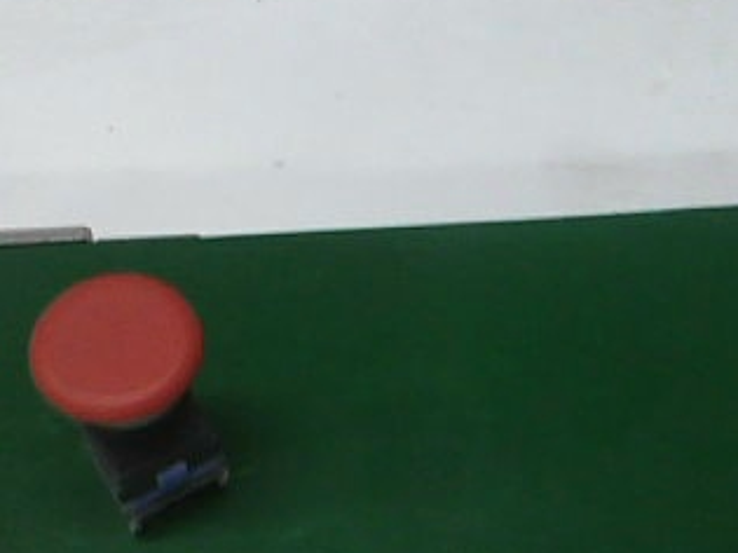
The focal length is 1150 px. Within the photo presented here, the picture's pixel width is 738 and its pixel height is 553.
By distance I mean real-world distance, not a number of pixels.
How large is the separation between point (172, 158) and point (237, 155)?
26 mm

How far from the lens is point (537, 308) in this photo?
34.8cm

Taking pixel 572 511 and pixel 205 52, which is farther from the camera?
pixel 205 52

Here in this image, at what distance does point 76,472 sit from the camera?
316mm

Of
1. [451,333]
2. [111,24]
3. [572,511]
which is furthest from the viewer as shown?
[111,24]

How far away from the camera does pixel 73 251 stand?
1.155 feet

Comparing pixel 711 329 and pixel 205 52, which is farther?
pixel 205 52

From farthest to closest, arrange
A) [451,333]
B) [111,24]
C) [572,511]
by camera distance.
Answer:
[111,24] → [451,333] → [572,511]

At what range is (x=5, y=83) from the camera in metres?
0.47

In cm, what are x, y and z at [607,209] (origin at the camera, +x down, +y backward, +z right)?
(-2.6, -45.1, 9.4)

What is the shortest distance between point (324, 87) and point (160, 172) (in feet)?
0.26

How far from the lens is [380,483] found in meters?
0.32

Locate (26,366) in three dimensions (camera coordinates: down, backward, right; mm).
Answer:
(26, -332, -99)

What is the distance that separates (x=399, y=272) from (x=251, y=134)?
5.32 inches

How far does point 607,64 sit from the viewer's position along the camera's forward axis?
1.608ft

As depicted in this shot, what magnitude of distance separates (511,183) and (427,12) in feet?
0.31

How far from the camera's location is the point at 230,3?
0.50 m

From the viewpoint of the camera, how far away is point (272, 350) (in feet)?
1.11

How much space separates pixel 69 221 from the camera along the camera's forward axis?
1.436 ft

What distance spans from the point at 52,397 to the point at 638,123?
0.30 metres

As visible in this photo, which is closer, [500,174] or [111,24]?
[500,174]

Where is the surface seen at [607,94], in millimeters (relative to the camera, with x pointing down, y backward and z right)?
(-75, -481, 99)

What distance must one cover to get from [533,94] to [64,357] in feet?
0.91
